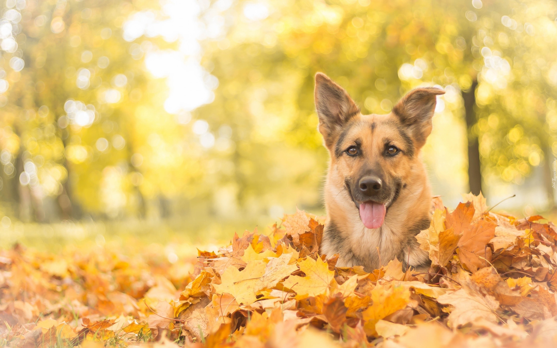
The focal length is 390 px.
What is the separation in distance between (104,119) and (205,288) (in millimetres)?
20762

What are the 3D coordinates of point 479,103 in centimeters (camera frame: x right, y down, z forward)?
(640, -226, 1229)

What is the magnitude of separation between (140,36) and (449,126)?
15394 millimetres

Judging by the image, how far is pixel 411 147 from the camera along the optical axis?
3.51 meters

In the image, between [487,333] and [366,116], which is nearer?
[487,333]

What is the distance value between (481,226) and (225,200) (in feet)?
158

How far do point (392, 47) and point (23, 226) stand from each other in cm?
1273

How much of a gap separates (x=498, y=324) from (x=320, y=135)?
12590 millimetres

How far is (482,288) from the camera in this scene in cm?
227

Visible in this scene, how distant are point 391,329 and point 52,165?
85.0 feet

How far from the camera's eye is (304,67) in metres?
14.0

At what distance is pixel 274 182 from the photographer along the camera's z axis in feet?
94.5

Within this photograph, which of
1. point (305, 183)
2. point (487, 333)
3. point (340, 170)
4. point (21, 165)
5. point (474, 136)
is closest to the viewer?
point (487, 333)

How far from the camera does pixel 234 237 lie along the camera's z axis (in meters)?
3.23

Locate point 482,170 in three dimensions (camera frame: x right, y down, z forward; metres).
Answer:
(7.51, -0.12, 14.19)

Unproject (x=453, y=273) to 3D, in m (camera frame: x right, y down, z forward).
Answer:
(1.12, 0.64, 2.46)

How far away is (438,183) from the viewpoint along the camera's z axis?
45.5 meters

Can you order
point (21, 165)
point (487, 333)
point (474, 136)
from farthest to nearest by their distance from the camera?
point (21, 165) > point (474, 136) > point (487, 333)

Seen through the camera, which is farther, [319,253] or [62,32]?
[62,32]

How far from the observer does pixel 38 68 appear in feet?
49.2

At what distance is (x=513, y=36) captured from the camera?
10.1m

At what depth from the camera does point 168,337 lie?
2605 mm

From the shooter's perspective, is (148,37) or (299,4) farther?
(148,37)
